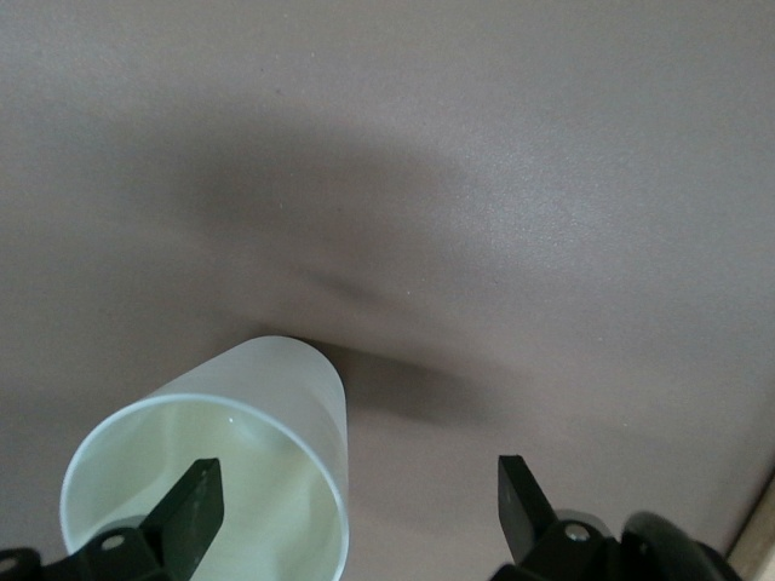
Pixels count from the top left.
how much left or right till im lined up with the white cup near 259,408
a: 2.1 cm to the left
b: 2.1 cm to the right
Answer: a: 2.1 cm to the left
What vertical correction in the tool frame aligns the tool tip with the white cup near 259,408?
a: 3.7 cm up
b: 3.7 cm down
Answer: a: 3.7 cm up
